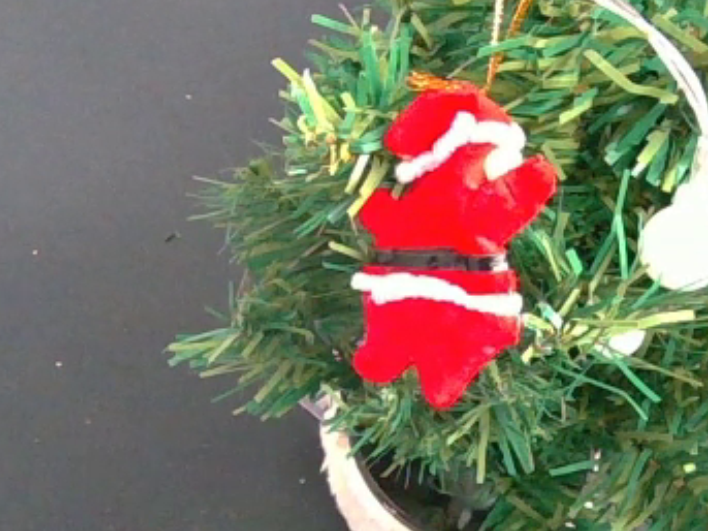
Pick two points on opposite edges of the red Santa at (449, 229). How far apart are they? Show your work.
True size ≈ 5.0 cm
Edge pixels: (417, 368), (482, 93)
Size in pixels = √((482 − 417)² + (368 − 93)²) = 283 px
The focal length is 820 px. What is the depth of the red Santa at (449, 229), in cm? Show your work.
Depth = focal length × true size / size in pixels = 820 × 5.0 / 283 = 14.5 cm
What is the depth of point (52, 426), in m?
0.37
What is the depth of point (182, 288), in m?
0.43
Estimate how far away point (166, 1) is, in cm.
58.1
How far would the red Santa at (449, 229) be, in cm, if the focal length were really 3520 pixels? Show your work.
Depth = focal length × true size / size in pixels = 3520 × 5.0 / 283 = 62.2 cm
